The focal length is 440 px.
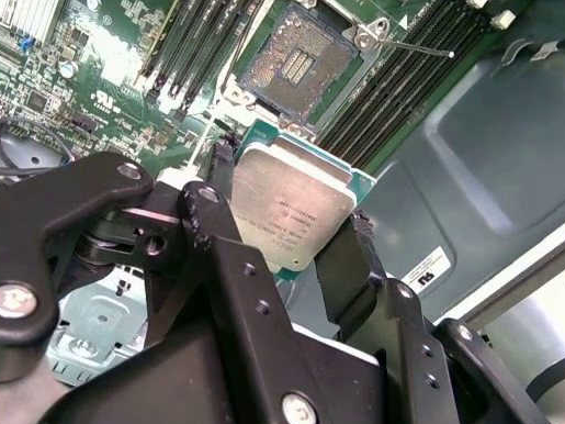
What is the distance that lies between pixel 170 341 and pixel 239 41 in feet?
0.750

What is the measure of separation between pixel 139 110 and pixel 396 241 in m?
0.185

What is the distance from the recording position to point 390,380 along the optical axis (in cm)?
9.0

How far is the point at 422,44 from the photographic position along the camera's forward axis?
270 mm

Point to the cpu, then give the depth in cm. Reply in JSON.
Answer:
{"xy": [289, 214], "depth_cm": 15.2}

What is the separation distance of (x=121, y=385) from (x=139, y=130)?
260 mm

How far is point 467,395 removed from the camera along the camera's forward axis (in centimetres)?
10.6

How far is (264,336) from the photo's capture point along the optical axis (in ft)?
0.239

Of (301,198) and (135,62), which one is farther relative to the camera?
(135,62)

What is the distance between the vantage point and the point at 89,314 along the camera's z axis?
0.909 ft

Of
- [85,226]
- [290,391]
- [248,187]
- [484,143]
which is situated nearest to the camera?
[290,391]

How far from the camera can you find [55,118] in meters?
0.286

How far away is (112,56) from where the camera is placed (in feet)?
0.873

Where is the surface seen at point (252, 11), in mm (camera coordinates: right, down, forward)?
(-18, -117, 255)

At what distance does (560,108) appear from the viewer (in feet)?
0.701

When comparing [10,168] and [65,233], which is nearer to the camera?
[65,233]

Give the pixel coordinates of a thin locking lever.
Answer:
(404, 44)

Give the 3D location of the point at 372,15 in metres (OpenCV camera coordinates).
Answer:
(0.053, -0.115, 0.261)

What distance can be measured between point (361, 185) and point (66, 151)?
21.5 centimetres
